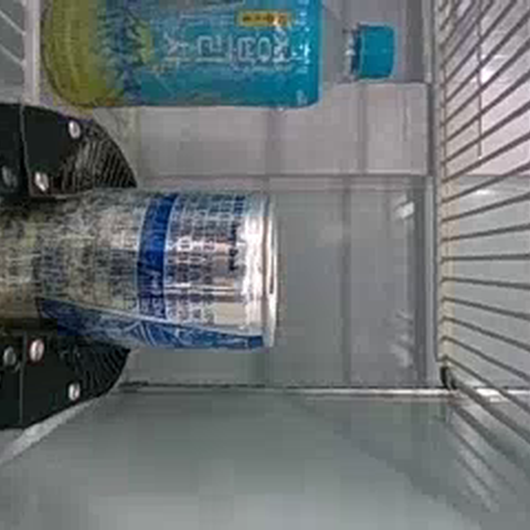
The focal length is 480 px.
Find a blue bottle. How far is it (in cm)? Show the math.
Location: (135, 51)
Edges: (43, 54), (394, 54)
Apparent span = 394 − 43 = 351 px
Real span ≈ 20.4 cm
Depth = focal length × real span ÷ apparent span = 480 × 20.4 ÷ 351 = 27.9 cm
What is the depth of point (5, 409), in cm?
12.6
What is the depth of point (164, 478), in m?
0.244
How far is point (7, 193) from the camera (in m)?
0.130
